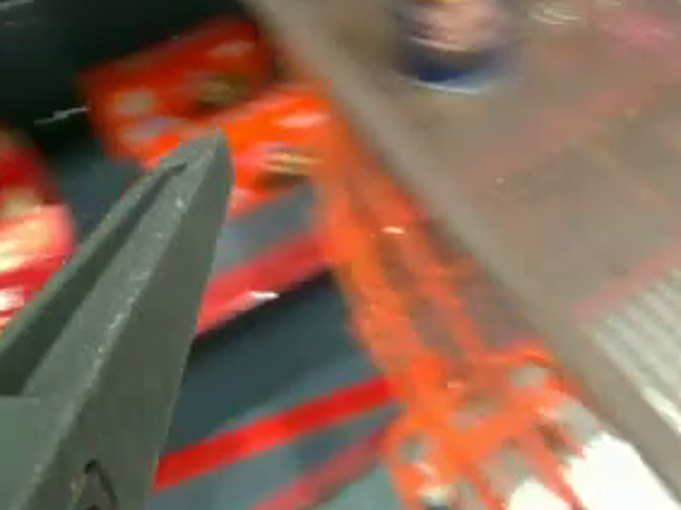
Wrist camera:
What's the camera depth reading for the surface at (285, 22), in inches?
15.9 inches

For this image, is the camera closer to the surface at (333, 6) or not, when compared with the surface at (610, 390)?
no

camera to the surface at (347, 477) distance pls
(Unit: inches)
41.1 inches

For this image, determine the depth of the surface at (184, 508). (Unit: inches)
40.6 inches

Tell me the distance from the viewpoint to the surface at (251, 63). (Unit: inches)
32.7 inches

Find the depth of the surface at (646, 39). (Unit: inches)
19.0 inches

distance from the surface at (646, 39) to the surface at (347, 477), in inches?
28.7 inches

